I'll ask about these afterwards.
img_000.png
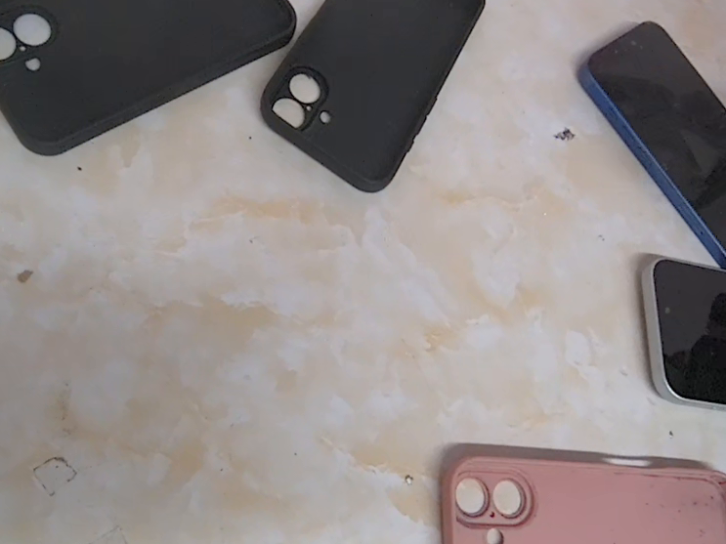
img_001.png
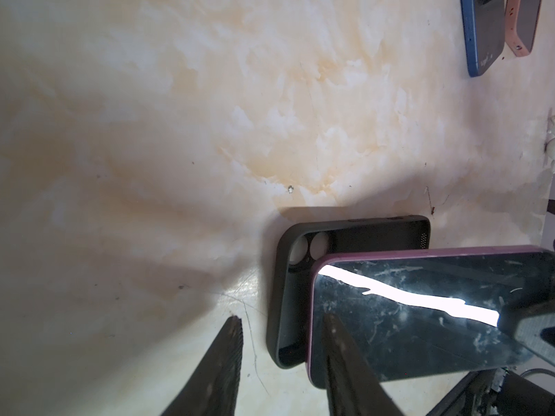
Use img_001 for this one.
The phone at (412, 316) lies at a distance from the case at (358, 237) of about 48 millimeters.
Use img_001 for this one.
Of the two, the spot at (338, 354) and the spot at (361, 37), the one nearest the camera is the spot at (338, 354).
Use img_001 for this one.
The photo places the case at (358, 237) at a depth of 151 millimeters.
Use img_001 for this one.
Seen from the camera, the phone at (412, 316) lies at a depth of 125 millimeters.
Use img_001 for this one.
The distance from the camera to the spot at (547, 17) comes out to 325 millimeters.
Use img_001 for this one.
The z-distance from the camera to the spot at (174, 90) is 86 millimeters.
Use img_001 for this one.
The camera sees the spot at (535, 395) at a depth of 330 millimeters.
